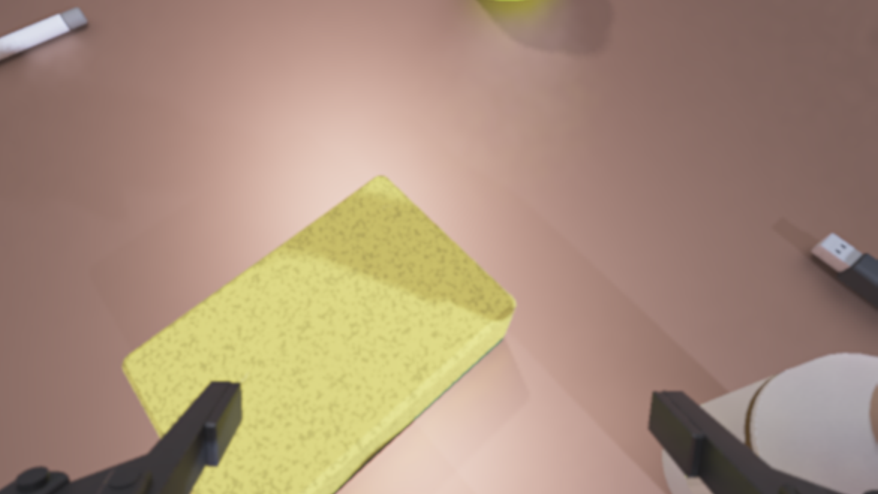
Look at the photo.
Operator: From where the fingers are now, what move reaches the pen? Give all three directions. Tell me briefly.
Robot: The move is 238 mm to the left, 107 mm up and 190 mm forward.
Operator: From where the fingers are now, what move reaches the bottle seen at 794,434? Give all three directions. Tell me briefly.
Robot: The move is 75 mm to the right, 1 mm down and 11 mm back.
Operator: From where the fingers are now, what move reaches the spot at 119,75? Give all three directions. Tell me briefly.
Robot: The move is 167 mm to the left, 91 mm up and 181 mm forward.
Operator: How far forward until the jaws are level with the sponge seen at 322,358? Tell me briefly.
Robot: About 38 mm along the axis.
